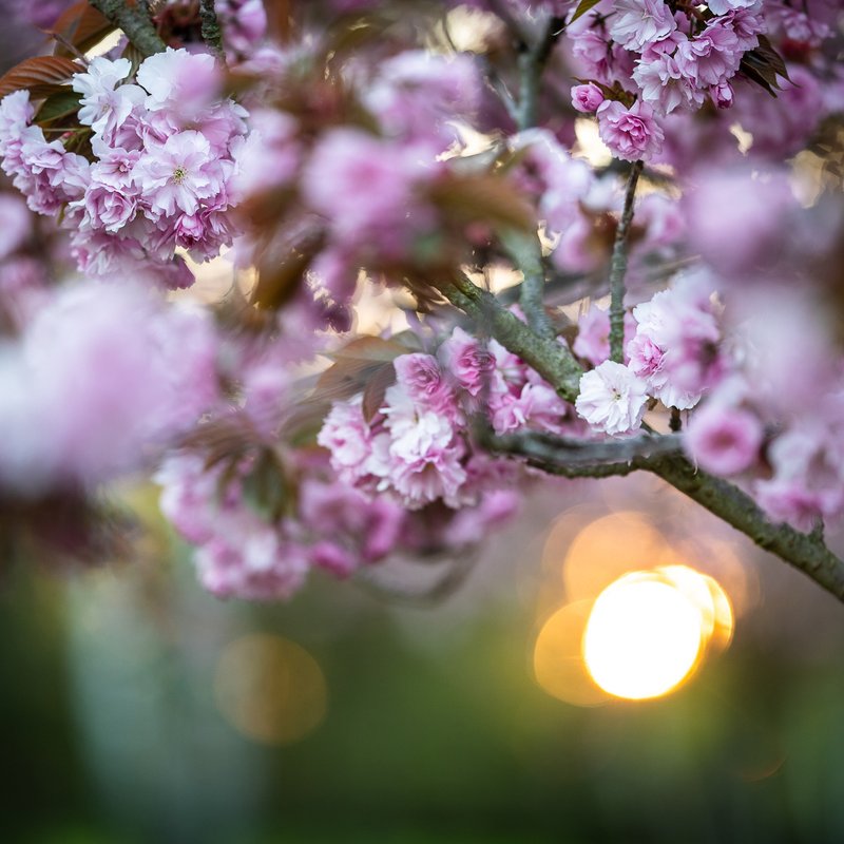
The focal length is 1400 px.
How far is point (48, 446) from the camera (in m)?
0.705
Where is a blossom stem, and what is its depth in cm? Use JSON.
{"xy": [620, 269], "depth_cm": 84.9}
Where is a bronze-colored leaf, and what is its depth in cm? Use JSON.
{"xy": [483, 202], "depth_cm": 62.1}
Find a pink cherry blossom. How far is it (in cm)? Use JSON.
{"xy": [724, 439], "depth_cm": 71.3}
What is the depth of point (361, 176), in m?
0.615
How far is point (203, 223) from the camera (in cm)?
79.9
